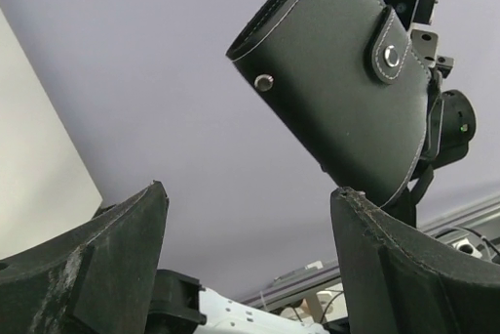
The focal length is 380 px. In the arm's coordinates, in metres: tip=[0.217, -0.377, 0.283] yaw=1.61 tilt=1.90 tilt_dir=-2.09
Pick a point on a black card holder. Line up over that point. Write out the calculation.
Black card holder: pixel (326, 52)
Spot straight below the gripper: left of the image
Offset right in the image ≈ -0.039 m (as if seen from straight overhead; perspective puts the point's pixel right of the landing spot)
Offset up in the image ≈ -0.011 m
Image right, in the arm's axes = (cos(yaw), sin(yaw)) = (cos(1.61), sin(1.61)) = (-0.039, 0.999)
Image up, in the arm's axes = (-sin(yaw), cos(yaw)) = (-0.999, -0.039)
Move = offset right × image right + offset up × image up = -0.039 × (-0.039, 0.999) + (-0.011) × (-0.999, -0.039) = (0.013, -0.039) m
Target = tip + move = (0.217, -0.377) + (0.013, -0.039) = (0.230, -0.416) m
Distance to move = √(0.013² + (-0.039)²) = 0.041 m
Lined up already (within 0.02 m)? 0.041 ≥ 0.02, so no
